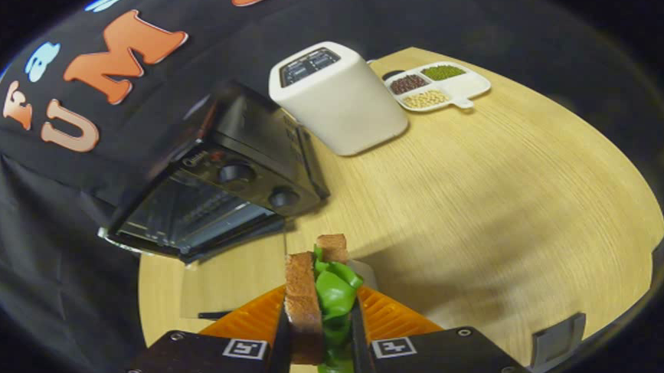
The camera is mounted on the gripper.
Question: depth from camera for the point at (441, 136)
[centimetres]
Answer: 29.2

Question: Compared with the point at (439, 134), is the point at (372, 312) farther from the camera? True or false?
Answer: False

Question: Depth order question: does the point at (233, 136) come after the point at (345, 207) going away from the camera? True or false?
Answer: False

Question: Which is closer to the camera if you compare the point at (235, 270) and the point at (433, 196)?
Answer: point at (433, 196)

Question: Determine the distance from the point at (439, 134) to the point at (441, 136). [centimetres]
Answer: 0.6

